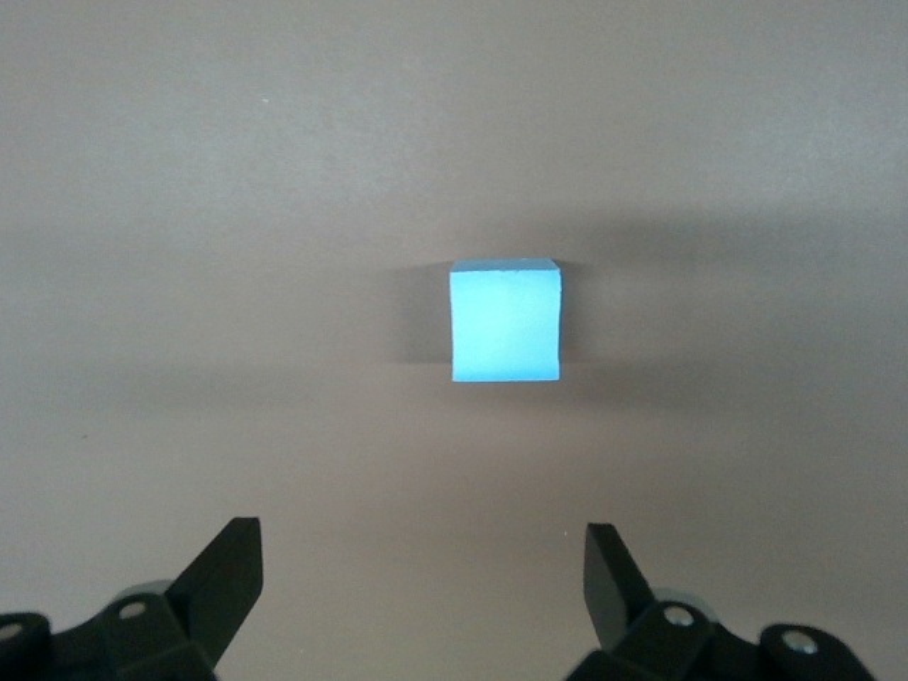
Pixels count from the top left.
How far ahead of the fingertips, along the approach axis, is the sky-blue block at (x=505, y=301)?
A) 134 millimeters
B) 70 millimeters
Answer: A
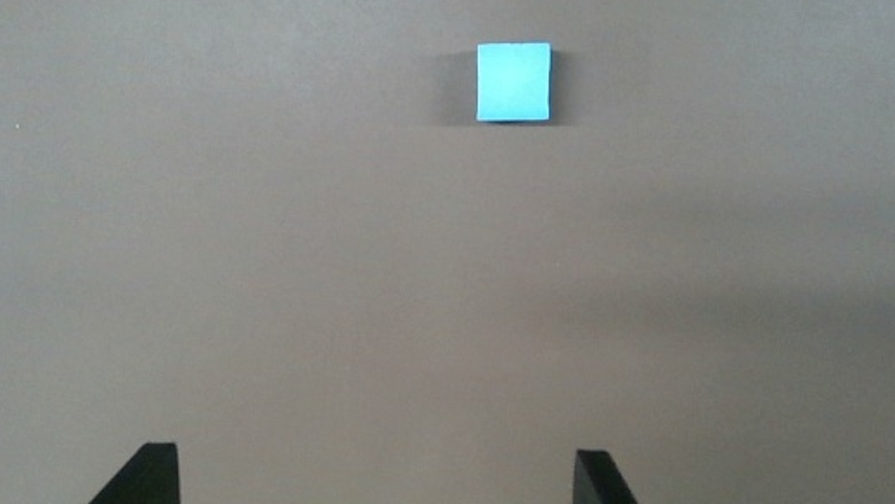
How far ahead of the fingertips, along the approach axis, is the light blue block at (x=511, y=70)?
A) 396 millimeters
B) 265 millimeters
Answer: A
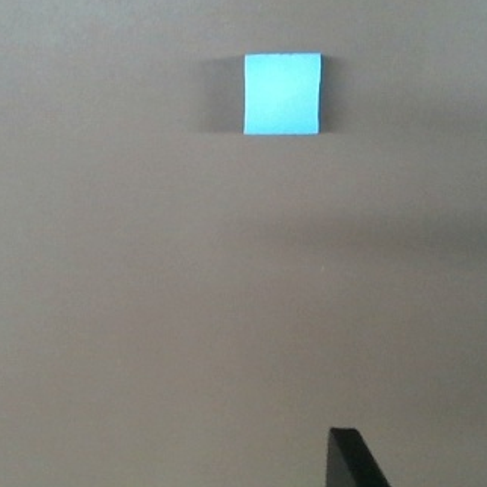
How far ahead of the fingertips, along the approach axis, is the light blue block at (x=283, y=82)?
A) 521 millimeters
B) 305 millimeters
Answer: B
